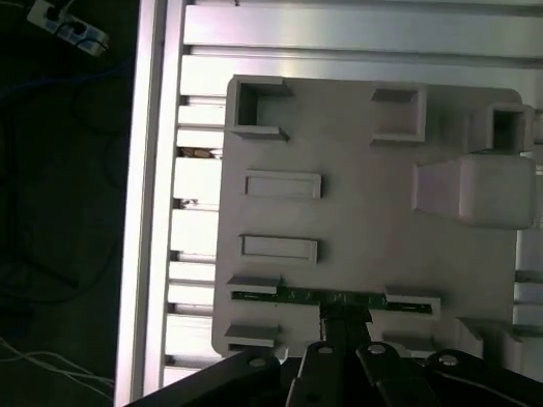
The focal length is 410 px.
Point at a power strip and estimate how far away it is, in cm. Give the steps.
Pixel: (89, 39)
Edge pixels: (31, 9), (105, 47)
Apparent size = sqrt((105 - 31)**2 + (47 - 9)**2) = 83 px
Physical size ~ 24.0 cm
Depth = focal length * physical size / apparent size = 410 * 24.0 / 83 = 118.6 cm
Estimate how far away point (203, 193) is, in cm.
31.3
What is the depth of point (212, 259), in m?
0.313
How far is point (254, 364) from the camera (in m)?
0.105
